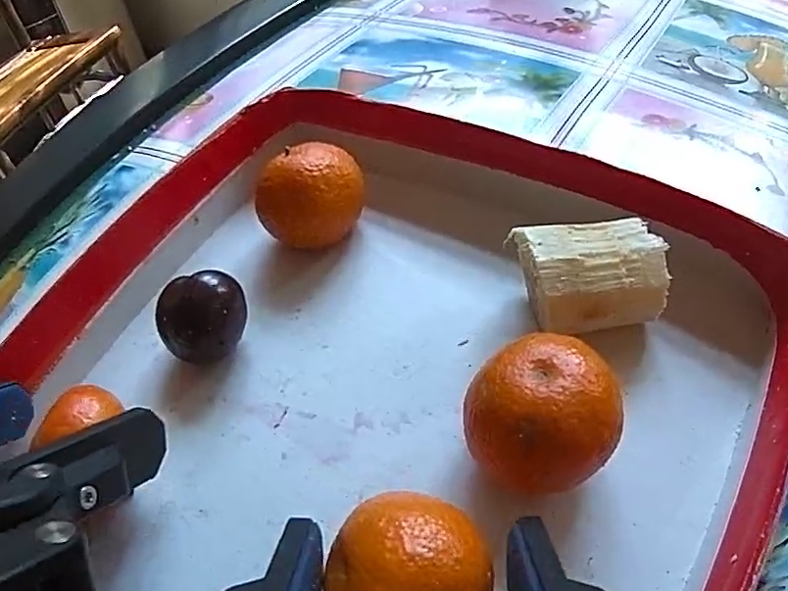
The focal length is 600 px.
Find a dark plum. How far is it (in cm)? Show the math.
Position in the image: (202, 312)
Edge pixels: (200, 270), (200, 363)
Apparent size = 363 − 270 = 93 px
Actual size ≈ 2.7 cm
Distance from the camera = focal length × actual size / apparent size = 600 × 2.7 / 93 = 17.4 cm
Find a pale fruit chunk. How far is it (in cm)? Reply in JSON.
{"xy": [589, 276], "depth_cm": 14.7}
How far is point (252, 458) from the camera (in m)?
0.16
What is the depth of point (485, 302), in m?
0.18
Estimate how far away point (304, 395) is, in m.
0.17
